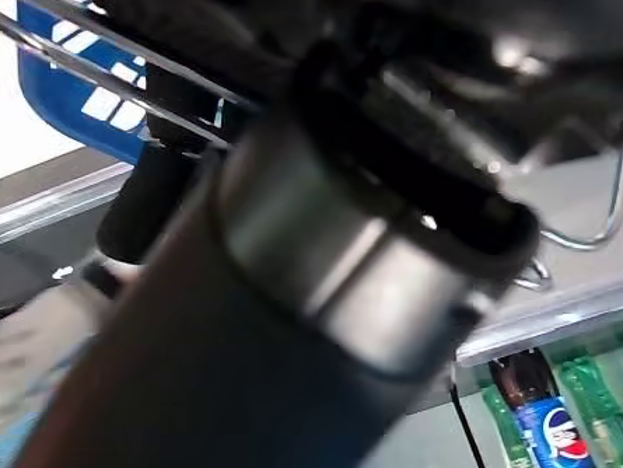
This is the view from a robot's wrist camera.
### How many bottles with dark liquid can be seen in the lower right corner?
There is one bottle with dark liquid there.

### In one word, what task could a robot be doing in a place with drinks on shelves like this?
Restocking

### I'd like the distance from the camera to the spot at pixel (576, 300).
42 cm

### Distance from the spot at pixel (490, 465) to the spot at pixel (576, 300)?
33 cm

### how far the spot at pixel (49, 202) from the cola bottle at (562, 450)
78 cm

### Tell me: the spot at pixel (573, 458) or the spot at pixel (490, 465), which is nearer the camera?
The spot at pixel (573, 458)

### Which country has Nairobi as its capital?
Kenya

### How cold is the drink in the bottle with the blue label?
The photo can't show the drink's temperature, so I can't tell.

